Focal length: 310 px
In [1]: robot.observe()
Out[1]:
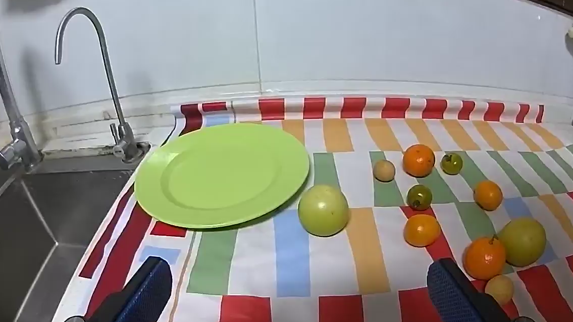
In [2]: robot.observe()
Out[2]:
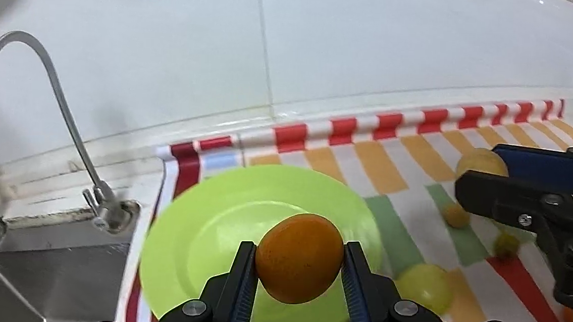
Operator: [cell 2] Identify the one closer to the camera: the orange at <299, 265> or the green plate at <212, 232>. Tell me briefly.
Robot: The orange is closer.
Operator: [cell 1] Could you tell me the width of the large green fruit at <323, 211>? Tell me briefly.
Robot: It's about 4.8 cm across.
